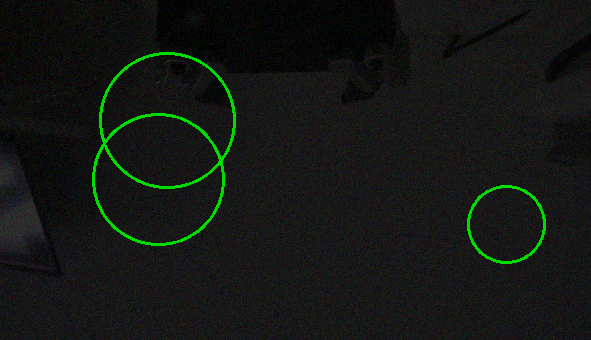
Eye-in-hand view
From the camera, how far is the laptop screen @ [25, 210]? Approx. 488mm.
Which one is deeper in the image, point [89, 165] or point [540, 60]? Point [89, 165].
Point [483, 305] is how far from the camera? Approx. 492mm.
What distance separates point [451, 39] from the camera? Approx. 507mm.
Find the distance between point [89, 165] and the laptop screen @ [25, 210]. Approx. 125mm.
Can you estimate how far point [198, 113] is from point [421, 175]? Approx. 406mm.
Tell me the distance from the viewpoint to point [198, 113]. Approx. 555mm.
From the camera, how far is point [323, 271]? Approx. 521mm.
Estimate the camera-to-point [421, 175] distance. Approx. 509mm.
